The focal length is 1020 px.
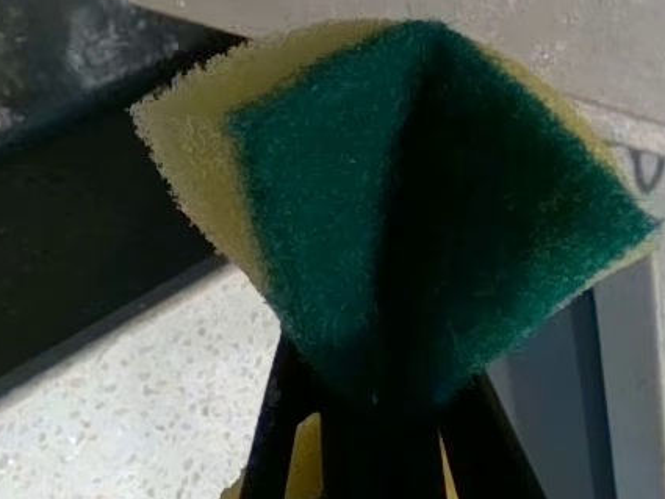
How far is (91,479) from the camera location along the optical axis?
33.0cm

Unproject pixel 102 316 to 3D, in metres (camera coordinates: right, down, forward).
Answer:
(-0.078, 0.023, 0.338)

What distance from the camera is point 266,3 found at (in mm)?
281

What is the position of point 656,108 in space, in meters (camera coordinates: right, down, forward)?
(0.091, -0.039, 0.303)

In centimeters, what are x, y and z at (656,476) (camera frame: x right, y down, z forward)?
(19.6, 13.9, 62.2)

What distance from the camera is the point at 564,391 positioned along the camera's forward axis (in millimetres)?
621

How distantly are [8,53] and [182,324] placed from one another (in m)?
0.239

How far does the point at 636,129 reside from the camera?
0.301 meters

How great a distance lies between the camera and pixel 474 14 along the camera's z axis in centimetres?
29.0

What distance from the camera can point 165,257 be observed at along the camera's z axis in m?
0.371

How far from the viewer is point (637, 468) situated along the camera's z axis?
626mm

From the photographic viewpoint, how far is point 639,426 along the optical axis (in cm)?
61.4

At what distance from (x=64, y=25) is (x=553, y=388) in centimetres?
34.5

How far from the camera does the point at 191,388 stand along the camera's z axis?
351 mm
